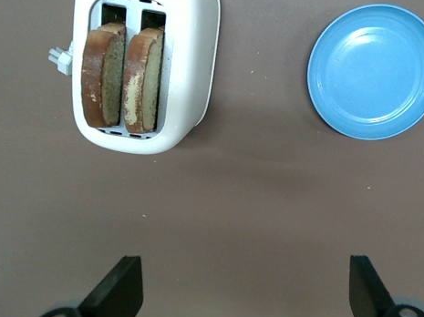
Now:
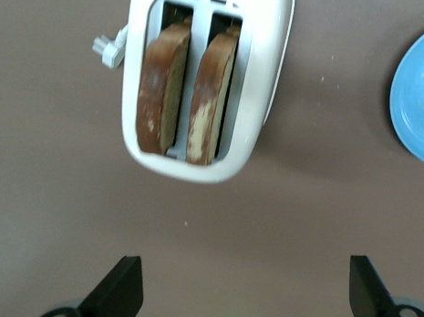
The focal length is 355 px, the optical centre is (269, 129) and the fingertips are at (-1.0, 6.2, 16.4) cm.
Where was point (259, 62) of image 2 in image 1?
[183, 47]
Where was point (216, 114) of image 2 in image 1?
[146, 86]
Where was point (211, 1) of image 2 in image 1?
[139, 1]
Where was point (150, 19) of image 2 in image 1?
[92, 19]
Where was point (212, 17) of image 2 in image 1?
[141, 14]
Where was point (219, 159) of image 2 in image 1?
[158, 131]
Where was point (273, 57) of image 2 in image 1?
[194, 44]
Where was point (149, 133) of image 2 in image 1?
[92, 103]
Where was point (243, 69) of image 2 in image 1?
[170, 54]
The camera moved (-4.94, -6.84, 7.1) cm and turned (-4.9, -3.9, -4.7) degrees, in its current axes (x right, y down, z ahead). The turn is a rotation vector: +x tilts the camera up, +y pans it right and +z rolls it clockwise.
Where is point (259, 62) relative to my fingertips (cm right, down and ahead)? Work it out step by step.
Match in image 1: (183, 47)
Lens distortion: small
Corrected for the turn = (183, 47) rotated by (4.9, 3.9, 4.7) degrees = (215, 10)
Shift in y = 10 - 62 = -52 px
Pixels from centre = 10 - 129 = -119 px
Depth = (focal length * move down - pixels from centre * move ahead) / shift = (355 * (-6.84) - (-119) * 7.1) / (-52) = (-2428.2 - (-844.9)) / (-52) = -1583.3 / (-52) = 30.4 cm
Right of the camera = (x - centre x) * depth / focal length = (259 - 269) * 30.4 / 355 = -0.9 cm
Down from the camera = (y - centre y) * depth / focal length = (62 - 129) * 30.4 / 355 = -5.7 cm
Offset = (right, down, depth) - fingertips = (-0.9, -5.7, 30.4) - (-1.0, 6.2, 16.4) = (0.1, -11.9, 14.0) cm
Between the fingers? no
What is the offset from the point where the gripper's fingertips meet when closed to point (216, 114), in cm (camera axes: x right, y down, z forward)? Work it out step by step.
Match in image 1: (146, 86)
Lens distortion: small
Corrected for the turn = (146, 86) rotated by (4.9, 3.9, 4.7) degrees = (176, 47)
Shift in y = 47 - 114 = -67 px
Pixels from centre = 47 - 129 = -82 px
Depth = (focal length * move down - pixels from centre * move ahead) / shift = (355 * (-6.84) - (-82) * 7.1) / (-67) = (-2428.2 - (-582.2)) / (-67) = -1846 / (-67) = 27.6 cm
Right of the camera = (x - centre x) * depth / focal length = (216 - 269) * 27.6 / 355 = -4.1 cm
Down from the camera = (y - centre y) * depth / focal length = (114 - 129) * 27.6 / 355 = -1.2 cm
Offset = (right, down, depth) - fingertips = (-4.1, -1.2, 27.6) - (-1.0, 6.2, 16.4) = (-3.1, -7.4, 11.2) cm
Between the fingers? no
